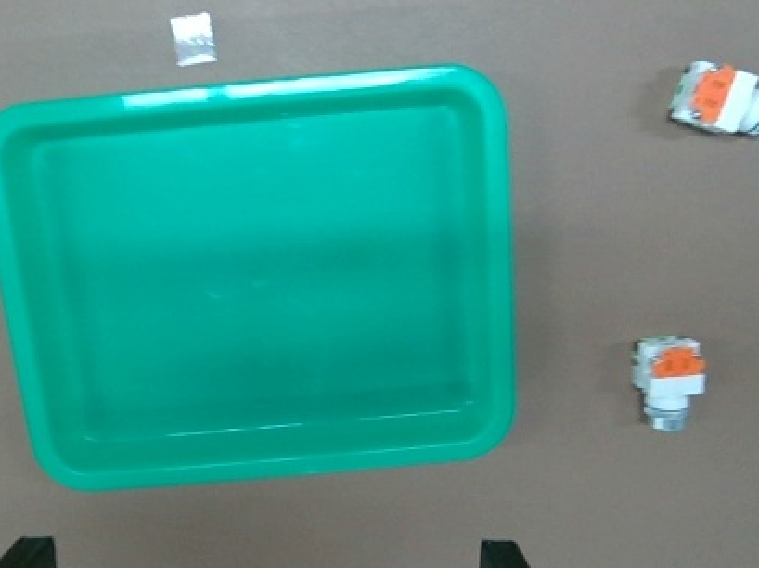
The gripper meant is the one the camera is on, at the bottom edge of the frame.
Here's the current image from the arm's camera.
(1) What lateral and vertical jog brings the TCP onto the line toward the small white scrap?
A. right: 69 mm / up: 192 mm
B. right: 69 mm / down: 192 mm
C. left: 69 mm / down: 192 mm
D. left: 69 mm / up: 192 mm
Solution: D.
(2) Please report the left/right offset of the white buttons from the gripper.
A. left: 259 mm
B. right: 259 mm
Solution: B.
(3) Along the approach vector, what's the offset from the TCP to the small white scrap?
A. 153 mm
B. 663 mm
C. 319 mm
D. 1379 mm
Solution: C.
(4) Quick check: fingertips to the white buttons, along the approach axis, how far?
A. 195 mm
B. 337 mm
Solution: B.
